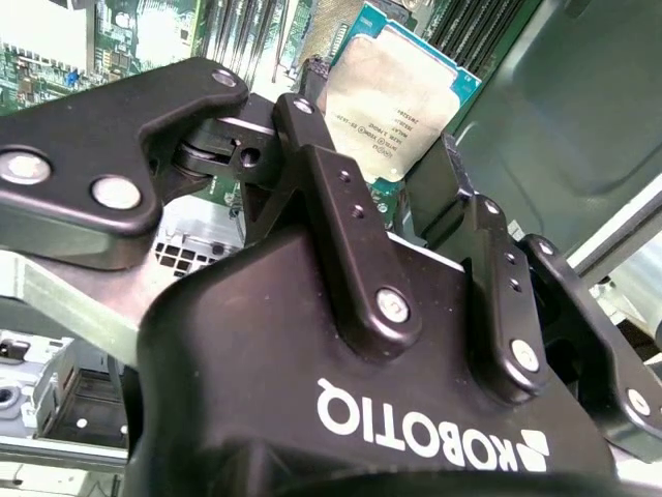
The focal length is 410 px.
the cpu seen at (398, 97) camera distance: 5 in
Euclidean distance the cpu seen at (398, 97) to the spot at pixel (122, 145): 3 in
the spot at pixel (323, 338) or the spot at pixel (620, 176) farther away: The spot at pixel (620, 176)
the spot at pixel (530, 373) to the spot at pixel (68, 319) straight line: 3 in
